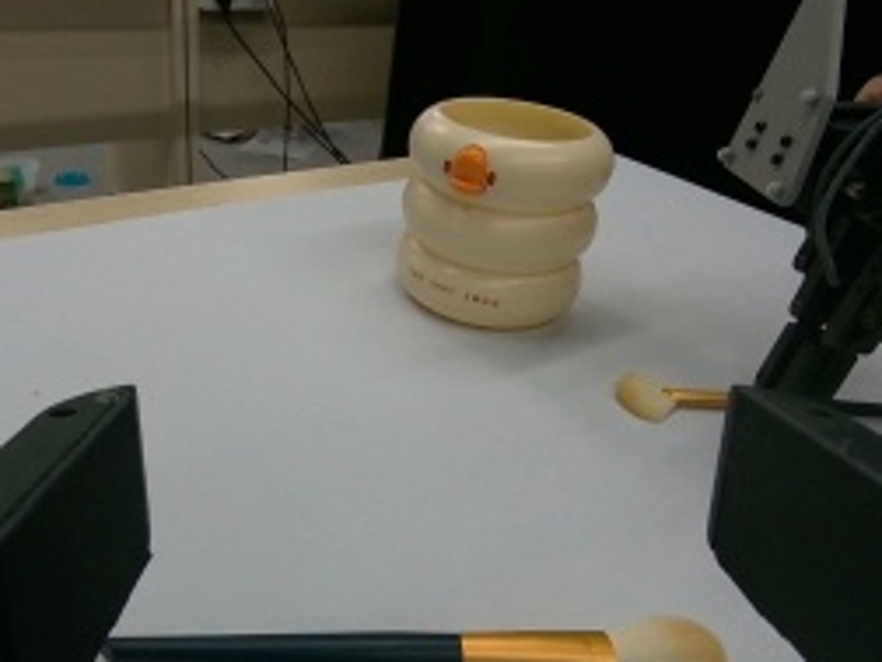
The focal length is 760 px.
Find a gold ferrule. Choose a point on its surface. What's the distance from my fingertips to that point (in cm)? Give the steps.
Where the fingertips would meet: at (435, 425), depth ≈ 11.4 cm
Gold ferrule: at (509, 656), depth ≈ 22.1 cm
Forward = object depth - fingertip depth = 22.1 - 11.4 = 10.7 cm
Right of the fingertips ≈ 3.1 cm
Down from the fingertips ≈ 7.5 cm
Straight-line distance = √(forward² + right² + down²) = √(10.7² + 3.1² + 7.5²) = 13.4 cm
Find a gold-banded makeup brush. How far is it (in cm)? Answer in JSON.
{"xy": [663, 656], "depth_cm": 22.0}
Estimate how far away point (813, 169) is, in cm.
28.2
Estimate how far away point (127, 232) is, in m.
0.464
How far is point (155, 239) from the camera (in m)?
0.458
